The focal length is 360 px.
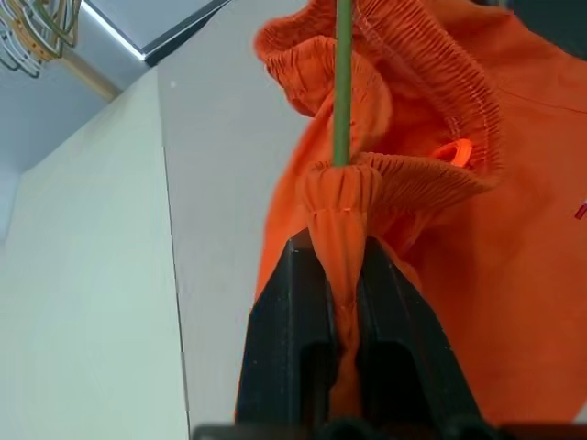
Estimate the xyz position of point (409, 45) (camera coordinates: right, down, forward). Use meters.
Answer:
(0.037, -0.056, 0.114)

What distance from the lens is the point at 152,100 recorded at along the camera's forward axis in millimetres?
593

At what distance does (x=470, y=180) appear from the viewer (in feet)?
0.34

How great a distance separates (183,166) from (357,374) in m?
0.43

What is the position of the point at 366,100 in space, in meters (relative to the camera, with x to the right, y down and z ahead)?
(0.021, -0.035, 0.105)

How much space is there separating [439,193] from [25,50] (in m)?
0.66

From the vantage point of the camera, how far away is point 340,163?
0.08 metres

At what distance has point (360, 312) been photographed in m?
0.07

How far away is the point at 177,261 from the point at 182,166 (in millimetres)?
138

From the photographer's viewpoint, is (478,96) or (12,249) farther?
(12,249)

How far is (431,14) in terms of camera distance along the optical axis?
11.0 cm

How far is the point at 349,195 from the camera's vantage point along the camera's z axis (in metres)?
0.07

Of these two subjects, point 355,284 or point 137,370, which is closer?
point 355,284

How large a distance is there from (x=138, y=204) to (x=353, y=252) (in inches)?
17.68

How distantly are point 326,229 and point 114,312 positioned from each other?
1.283ft

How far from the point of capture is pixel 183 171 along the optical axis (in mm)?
448

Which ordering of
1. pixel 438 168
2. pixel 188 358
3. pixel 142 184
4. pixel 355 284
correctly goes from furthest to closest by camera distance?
pixel 142 184, pixel 188 358, pixel 438 168, pixel 355 284

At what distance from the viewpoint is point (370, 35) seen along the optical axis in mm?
119

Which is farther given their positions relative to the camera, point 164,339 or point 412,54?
point 164,339

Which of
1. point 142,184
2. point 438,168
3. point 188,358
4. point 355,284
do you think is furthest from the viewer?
point 142,184

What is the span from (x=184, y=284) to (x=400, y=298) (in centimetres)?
31.7

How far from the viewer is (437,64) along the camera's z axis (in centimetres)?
11.5

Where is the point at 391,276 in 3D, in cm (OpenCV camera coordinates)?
(1.9, 1.1, 6.9)
